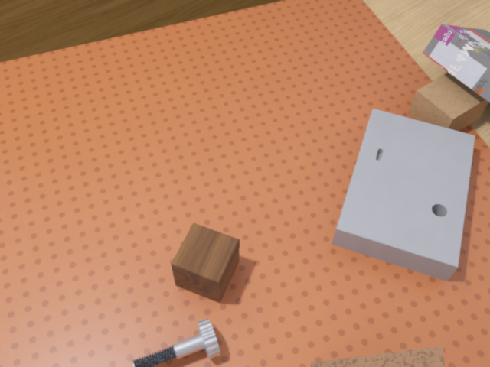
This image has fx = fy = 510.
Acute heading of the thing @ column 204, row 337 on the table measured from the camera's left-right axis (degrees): 22
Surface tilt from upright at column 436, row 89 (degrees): 90
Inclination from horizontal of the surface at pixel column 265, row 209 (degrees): 0
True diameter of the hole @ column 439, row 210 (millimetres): 11
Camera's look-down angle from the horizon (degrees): 54
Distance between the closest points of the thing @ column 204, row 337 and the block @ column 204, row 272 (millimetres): 18
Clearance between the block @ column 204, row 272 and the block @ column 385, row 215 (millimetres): 70
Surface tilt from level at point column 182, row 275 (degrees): 90
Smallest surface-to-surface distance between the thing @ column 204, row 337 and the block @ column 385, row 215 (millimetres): 109
